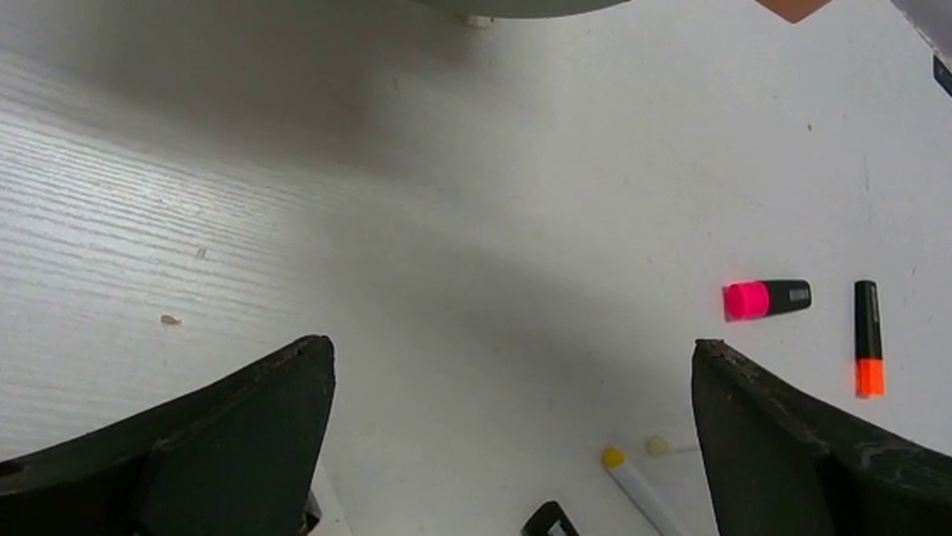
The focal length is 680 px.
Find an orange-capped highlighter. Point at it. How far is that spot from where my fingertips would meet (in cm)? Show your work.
Where the fingertips would meet: pixel (509, 352), depth ≈ 14.9 cm
Orange-capped highlighter: pixel (867, 312), depth ≈ 61.1 cm
Forward = object depth - fingertip depth = 61.1 - 14.9 = 46.2 cm
Right of the fingertips ≈ 31.0 cm
Down from the fingertips ≈ 1.6 cm
Straight-line distance = √(forward² + right² + down²) = √(46.2² + 31.0² + 1.6²) = 55.7 cm
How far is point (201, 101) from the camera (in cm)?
27.6
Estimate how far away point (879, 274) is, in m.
0.653
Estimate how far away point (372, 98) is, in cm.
32.5
